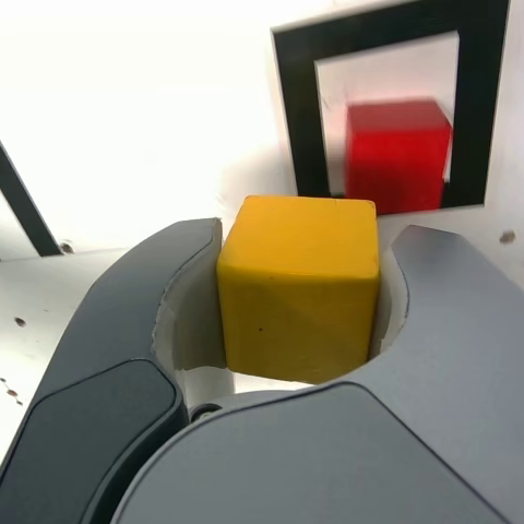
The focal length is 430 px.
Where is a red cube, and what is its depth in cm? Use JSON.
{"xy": [396, 139], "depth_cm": 17.4}
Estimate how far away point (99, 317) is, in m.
0.09
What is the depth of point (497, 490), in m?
0.05
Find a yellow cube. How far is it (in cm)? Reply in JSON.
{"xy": [287, 310], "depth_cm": 10.5}
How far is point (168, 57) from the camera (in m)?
0.21
